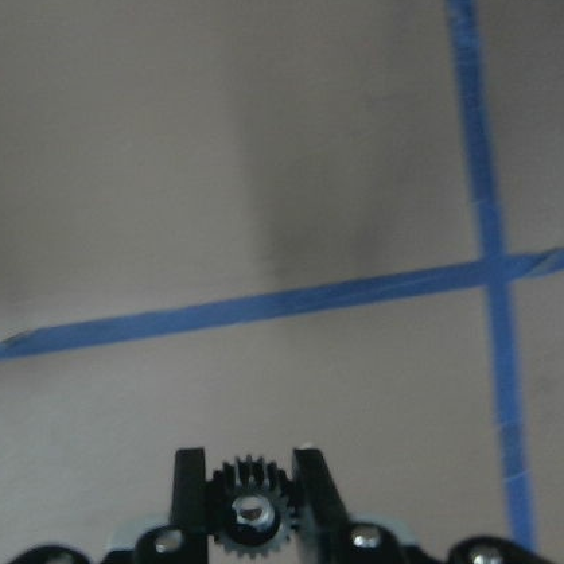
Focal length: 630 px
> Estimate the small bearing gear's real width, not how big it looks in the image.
Probably around 1.7 centimetres.
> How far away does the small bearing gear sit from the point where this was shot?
The depth is 13.4 centimetres.
